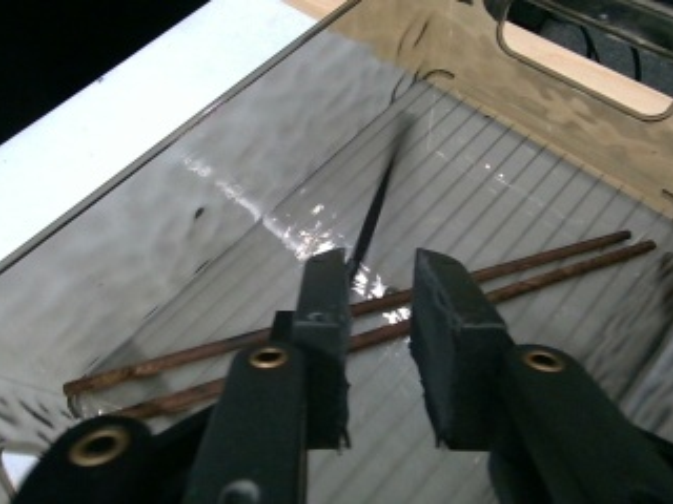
What is the depth value of the black chopstick @ <377, 198>? 22.5 centimeters
The point at <38, 372> is how far from the camera? 17.6 centimeters
I'd like the distance from the camera to the point at <177, 276>. 20.7 centimeters
What depth would a depth sensor at the camera report for the point at <329, 192>? 23.0 centimeters
